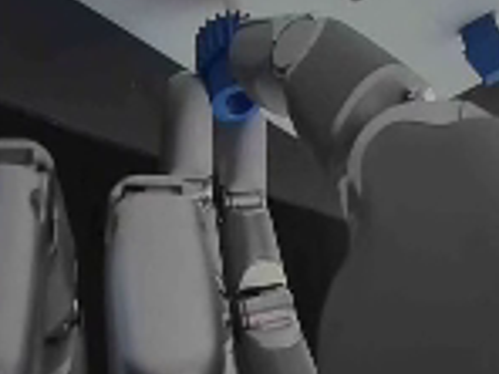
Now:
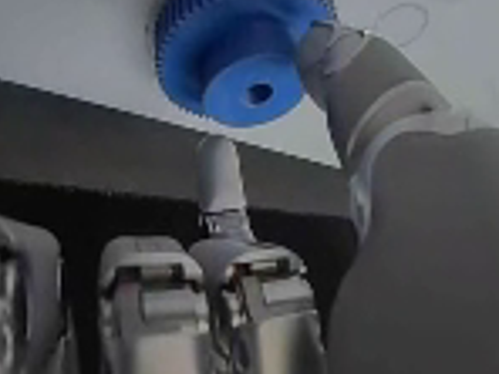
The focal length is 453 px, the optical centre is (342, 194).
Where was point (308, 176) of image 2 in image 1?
[67, 34]
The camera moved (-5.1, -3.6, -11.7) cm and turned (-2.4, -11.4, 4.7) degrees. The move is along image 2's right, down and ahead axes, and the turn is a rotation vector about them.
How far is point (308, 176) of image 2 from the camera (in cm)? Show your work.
Same point in image 1: (67, 34)
Lens distortion: too large to triangulate
Depth by eye: about 27.1 cm
